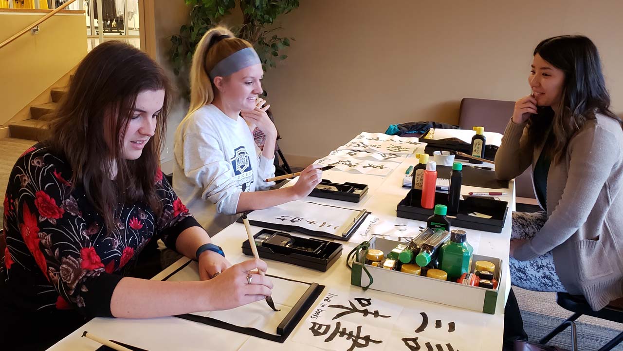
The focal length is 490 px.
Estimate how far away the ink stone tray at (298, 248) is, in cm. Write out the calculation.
Opposite edges: (244, 241), (335, 261)
Physical size: about 24.4 cm
Apparent size = sqrt((335 - 244)^2 + (261 - 241)^2) = 93 px
Depth = focal length * physical size / apparent size = 490 * 24.4 / 93 = 128.6 cm
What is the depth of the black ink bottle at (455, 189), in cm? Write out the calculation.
Opposite edges: (458, 162), (452, 216)
Physical size: about 18.0 cm
Apparent size = sqrt((458 - 452)^2 + (216 - 162)^2) = 54 px
Depth = focal length * physical size / apparent size = 490 * 18.0 / 54 = 163.3 cm
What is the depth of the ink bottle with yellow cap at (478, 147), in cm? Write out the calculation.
Opposite edges: (480, 126), (475, 163)
Physical size: about 19.6 cm
Apparent size = sqrt((480 - 475)^2 + (163 - 126)^2) = 37 px
Depth = focal length * physical size / apparent size = 490 * 19.6 / 37 = 259.6 cm
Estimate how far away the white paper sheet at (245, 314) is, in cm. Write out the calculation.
Opposite edges: (167, 278), (294, 307)
Physical size: about 27.6 cm
Apparent size = sqrt((294 - 167)^2 + (307 - 278)^2) = 130 px
Depth = focal length * physical size / apparent size = 490 * 27.6 / 130 = 104.0 cm
